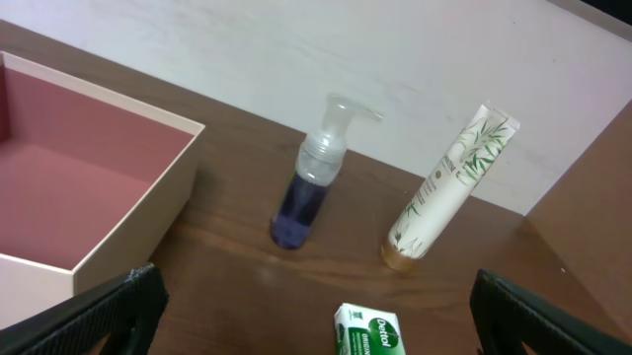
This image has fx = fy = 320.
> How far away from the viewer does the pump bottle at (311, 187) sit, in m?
It's 0.309 m away.
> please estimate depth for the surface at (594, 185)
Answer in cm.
Looks like 58.6 cm.
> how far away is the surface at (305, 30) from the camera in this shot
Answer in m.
Estimated at 0.525 m.
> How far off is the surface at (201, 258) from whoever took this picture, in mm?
It's 296 mm away.
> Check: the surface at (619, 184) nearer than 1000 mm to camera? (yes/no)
yes
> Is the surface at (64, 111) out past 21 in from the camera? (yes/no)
no
